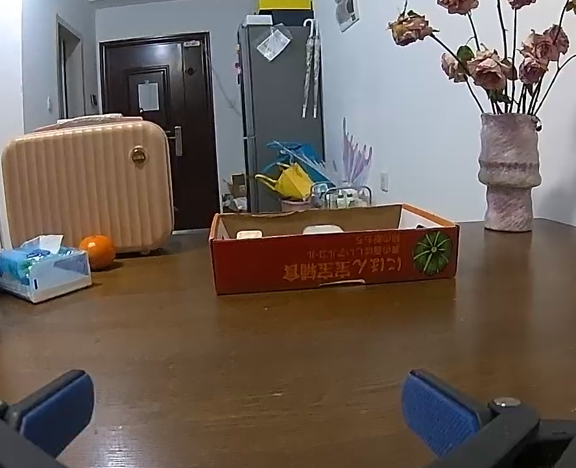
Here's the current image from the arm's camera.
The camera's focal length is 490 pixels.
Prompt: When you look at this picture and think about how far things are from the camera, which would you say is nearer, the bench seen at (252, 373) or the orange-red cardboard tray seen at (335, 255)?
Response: The bench is nearer.

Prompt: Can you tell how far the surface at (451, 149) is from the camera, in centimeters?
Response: About 161.7 centimeters from the camera.

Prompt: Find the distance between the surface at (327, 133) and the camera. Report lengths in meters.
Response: The camera is 3.394 meters from the surface at (327, 133).

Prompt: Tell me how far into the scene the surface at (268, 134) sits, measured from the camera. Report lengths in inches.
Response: Maybe 135.1 inches.

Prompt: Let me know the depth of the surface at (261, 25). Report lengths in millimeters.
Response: 3287 millimeters or so.

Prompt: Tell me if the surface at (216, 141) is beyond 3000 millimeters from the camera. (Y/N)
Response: Y

